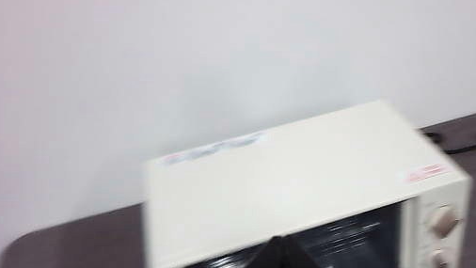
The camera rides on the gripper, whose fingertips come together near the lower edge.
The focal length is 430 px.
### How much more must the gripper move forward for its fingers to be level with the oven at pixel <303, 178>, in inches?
14.7 inches from the fingertips.

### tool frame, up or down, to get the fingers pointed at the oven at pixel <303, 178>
Shift down.

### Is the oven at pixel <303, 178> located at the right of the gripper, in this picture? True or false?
true

